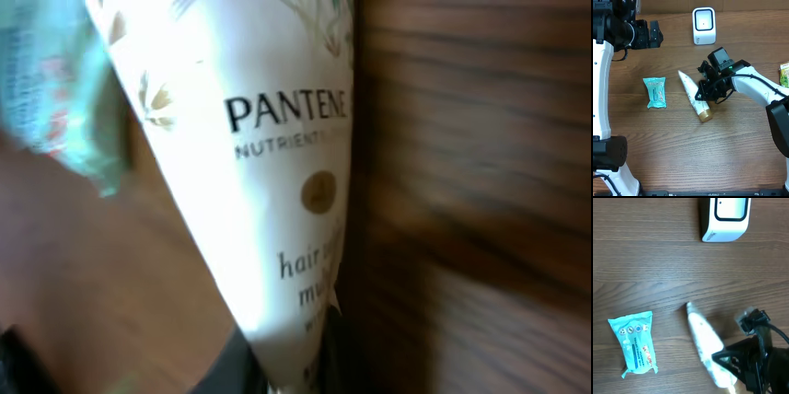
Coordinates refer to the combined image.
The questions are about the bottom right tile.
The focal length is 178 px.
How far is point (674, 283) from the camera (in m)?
0.393
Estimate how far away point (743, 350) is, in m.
0.299
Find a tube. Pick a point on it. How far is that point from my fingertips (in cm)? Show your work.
Where the fingertips would meet: at (671, 359), depth ≈ 9.5 cm
Tube: at (703, 340), depth ≈ 36.6 cm
Forward = object depth - fingertip depth = 36.6 - 9.5 = 27.1 cm
Right of the fingertips ≈ 6.4 cm
Down from the fingertips ≈ 5.8 cm
Straight-line distance = √(forward² + right² + down²) = √(27.1² + 6.4² + 5.8²) = 28.4 cm
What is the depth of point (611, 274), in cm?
36.5
